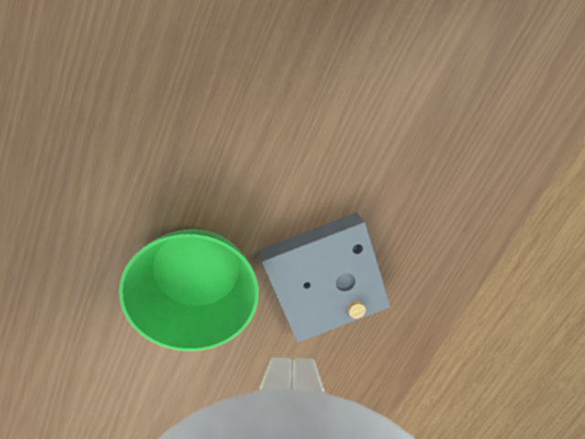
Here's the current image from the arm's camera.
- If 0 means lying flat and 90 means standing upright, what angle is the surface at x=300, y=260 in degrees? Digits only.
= 0
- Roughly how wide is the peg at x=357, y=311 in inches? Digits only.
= 0.6
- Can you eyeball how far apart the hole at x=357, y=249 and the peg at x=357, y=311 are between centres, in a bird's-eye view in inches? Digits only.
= 2.2
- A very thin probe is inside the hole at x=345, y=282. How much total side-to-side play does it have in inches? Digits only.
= 0.7
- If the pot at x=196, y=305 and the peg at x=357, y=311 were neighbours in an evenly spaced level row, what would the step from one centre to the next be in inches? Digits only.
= 5.6
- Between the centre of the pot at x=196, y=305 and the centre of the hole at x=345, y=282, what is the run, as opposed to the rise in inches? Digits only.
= 5.0
